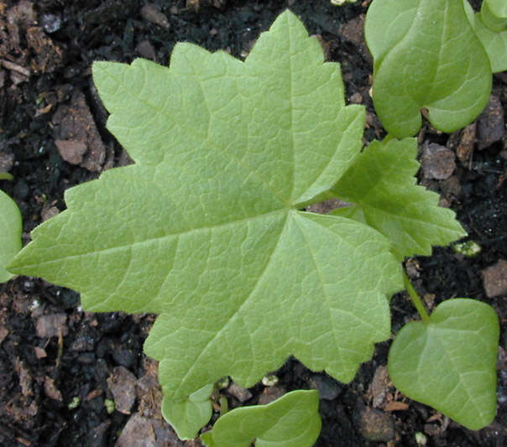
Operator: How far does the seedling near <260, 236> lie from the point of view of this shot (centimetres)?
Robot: 11.5 centimetres
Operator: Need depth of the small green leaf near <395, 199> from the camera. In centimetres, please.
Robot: 12.3 centimetres
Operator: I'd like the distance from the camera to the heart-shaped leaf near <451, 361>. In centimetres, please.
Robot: 12.9 centimetres
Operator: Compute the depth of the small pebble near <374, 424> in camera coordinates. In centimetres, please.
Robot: 14.5 centimetres
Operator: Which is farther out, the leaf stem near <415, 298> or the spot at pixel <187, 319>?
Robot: the leaf stem near <415, 298>
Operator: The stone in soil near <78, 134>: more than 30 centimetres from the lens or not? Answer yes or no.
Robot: no
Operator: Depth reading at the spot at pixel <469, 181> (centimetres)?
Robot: 15.5 centimetres
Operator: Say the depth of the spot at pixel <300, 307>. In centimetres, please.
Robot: 11.4 centimetres
